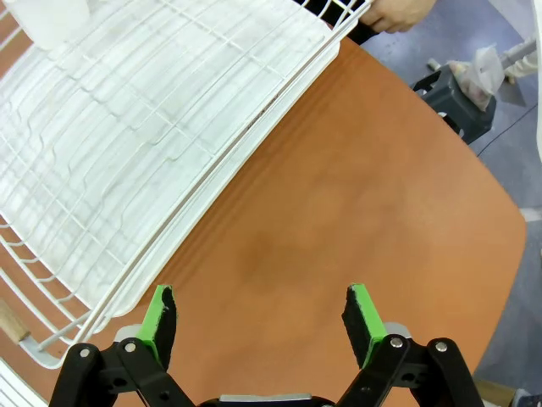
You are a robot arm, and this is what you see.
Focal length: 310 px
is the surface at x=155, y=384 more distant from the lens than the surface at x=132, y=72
no
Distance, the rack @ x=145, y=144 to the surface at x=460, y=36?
1897 mm
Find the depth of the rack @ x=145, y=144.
295 mm
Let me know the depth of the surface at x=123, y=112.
294 mm
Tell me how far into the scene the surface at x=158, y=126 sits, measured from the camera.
299 mm
